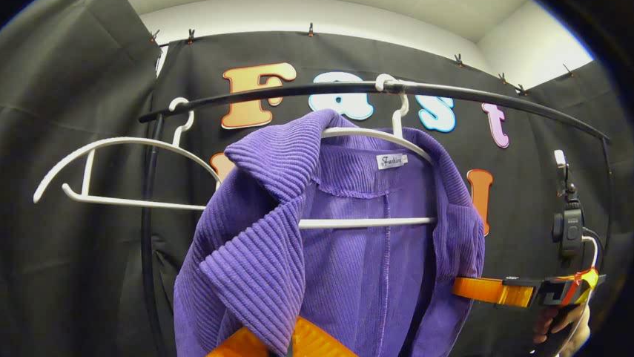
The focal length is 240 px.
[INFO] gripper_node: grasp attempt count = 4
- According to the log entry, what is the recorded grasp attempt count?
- 4 attempts
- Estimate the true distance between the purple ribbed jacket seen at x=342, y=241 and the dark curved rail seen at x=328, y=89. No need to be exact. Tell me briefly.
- Straight line: 20 cm.
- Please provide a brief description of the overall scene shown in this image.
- The image shows a clothing rail set before a dark fabric backdrop decorated with colourful letters. A ribbed purple garment hangs from the rail on a white hanger, and an empty white hanger is beside it. Orange gripper parts are visible at the bottom, and a hand and a device with an orange band appear at the right.
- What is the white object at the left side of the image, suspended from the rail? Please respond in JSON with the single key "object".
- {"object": "clothes hanger"}
